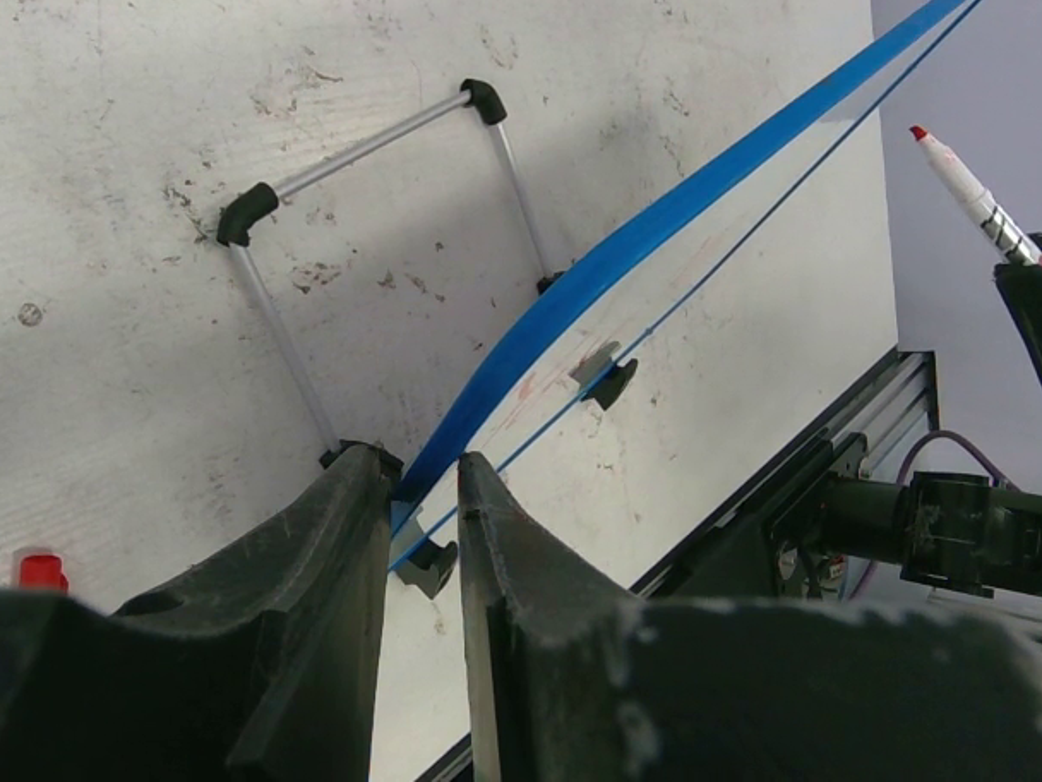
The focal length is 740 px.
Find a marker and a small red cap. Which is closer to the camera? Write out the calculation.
Marker: pixel (989, 216), depth ≈ 26.1 cm
Small red cap: pixel (40, 568), depth ≈ 22.1 cm
Comparison: 22.1 < 26.1
Closer to the camera: small red cap
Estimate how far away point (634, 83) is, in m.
0.42
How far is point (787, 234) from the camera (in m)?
0.56
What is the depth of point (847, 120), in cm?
62.4
